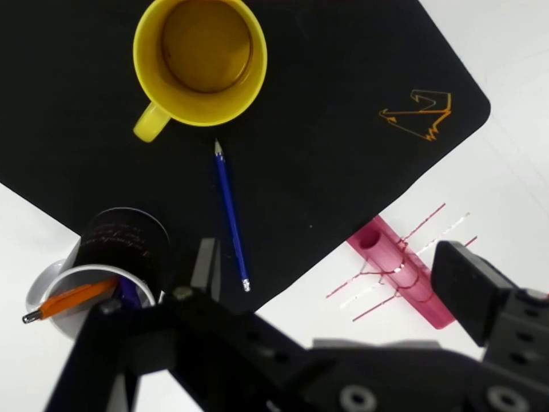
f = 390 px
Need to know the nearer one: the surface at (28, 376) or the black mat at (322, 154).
The black mat at (322, 154)
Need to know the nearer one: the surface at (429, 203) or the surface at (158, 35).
The surface at (158, 35)
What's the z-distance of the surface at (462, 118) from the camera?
378 mm
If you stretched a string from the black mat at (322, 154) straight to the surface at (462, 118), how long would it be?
133 mm
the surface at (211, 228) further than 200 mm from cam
Yes
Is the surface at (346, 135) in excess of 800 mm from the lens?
No
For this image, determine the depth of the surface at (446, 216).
427 mm
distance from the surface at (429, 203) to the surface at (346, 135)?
122 mm
